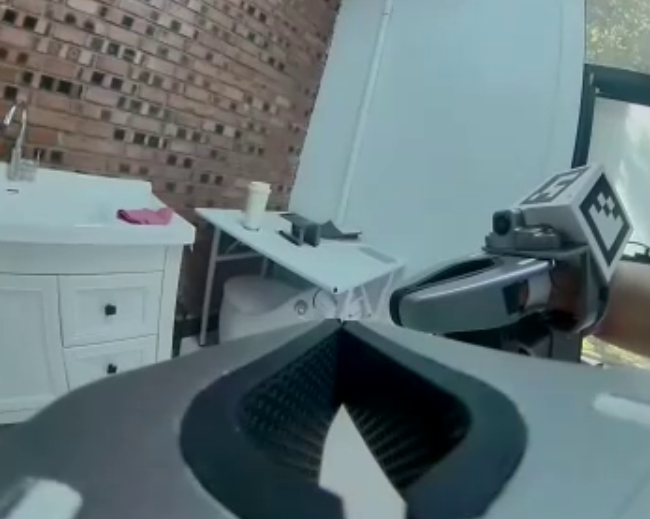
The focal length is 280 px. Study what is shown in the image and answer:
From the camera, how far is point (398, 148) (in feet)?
4.906

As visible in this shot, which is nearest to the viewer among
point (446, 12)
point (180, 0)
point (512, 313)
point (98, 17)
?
point (512, 313)

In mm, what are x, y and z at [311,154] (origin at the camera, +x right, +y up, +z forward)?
(-95, 717, 1847)

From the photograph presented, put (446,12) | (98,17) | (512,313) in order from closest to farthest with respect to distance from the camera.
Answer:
(512,313)
(98,17)
(446,12)

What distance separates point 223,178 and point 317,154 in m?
0.671

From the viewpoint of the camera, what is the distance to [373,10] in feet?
4.846

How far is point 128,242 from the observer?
0.696 meters

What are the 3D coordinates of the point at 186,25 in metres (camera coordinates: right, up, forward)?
(-0.691, 1.062, 0.962)

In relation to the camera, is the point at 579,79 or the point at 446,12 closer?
the point at 579,79

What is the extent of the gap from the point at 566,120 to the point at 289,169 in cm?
168.0

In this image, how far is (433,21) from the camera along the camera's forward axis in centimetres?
126.2

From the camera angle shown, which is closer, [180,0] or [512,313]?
[512,313]

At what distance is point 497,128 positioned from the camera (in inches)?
46.52

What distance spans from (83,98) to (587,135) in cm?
224.0

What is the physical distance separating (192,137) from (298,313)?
0.991 meters

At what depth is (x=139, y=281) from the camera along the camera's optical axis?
798 mm

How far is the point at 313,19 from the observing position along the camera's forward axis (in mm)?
1503

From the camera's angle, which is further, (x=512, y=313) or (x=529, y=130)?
(x=529, y=130)

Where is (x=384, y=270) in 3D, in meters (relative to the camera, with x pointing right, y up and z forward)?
(0.245, -0.051, 1.169)

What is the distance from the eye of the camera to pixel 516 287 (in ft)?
0.521

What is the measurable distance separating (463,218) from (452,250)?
0.174 m

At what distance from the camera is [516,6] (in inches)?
38.39

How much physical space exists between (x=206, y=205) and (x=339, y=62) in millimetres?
1347
